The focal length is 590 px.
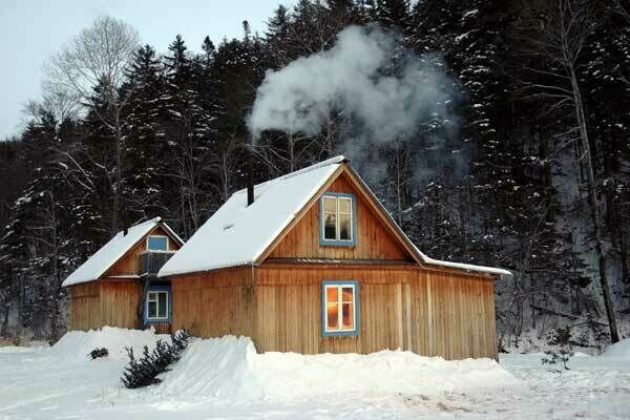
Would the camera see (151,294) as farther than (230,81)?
No

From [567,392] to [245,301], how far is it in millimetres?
8614

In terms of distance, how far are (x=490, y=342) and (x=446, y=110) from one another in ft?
62.8

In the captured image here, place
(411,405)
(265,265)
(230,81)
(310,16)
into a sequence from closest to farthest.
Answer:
(411,405) < (265,265) < (310,16) < (230,81)

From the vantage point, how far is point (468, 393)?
49.8 ft

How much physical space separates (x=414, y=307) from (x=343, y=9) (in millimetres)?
18573

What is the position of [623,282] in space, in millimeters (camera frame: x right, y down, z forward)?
(15915, 3769, 30609)

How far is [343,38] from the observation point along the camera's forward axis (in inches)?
1179

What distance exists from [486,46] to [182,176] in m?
19.8

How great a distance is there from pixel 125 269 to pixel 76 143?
10.7 meters

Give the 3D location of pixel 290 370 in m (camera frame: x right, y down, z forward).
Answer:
(-0.65, 4.22, 15.63)

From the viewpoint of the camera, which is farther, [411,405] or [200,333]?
[200,333]

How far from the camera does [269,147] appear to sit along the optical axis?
3164cm

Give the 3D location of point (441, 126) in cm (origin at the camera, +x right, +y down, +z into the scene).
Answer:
(773, -510, 3619)

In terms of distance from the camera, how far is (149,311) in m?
29.3

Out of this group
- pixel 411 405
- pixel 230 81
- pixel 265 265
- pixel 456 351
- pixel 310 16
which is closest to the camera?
pixel 411 405

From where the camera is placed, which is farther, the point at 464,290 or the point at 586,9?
the point at 586,9

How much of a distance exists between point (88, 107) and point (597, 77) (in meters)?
28.3

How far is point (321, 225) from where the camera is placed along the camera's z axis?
59.0ft

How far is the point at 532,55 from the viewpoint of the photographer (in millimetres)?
28047

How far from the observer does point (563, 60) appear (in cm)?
2630

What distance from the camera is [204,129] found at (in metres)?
39.2

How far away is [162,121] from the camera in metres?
39.3
